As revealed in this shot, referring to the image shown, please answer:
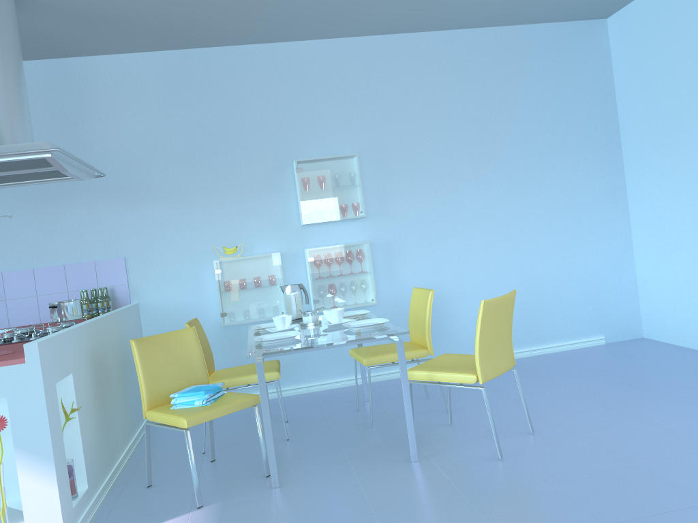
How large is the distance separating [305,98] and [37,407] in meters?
2.84

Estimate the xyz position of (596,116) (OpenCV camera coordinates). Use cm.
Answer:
(192, -113, 467)

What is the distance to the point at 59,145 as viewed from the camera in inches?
160

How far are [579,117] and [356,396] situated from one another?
277cm

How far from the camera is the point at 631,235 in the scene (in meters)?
4.72

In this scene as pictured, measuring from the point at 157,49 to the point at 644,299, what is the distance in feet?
13.2

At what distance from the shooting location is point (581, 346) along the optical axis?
4.65m

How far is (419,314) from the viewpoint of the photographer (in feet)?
11.7

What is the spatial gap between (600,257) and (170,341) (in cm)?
333

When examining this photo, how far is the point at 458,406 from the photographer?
3.51 metres

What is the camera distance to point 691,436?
2.62 metres

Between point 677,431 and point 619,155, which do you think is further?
point 619,155

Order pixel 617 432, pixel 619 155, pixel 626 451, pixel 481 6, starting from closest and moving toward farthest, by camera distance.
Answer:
pixel 626 451 < pixel 617 432 < pixel 481 6 < pixel 619 155

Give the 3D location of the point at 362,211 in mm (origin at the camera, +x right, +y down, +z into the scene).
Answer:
(98, -350, 4226)

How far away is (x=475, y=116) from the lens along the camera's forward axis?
452 centimetres

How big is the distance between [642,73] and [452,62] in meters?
1.35

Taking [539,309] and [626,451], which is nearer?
[626,451]

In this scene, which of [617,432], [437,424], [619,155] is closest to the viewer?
[617,432]

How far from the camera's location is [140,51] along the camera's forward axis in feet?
13.5

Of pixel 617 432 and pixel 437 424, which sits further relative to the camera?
pixel 437 424

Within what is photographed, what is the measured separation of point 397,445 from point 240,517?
90cm

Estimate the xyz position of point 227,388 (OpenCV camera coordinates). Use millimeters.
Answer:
(-660, 689, 3278)

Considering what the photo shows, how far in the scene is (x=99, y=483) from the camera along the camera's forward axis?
2718 millimetres
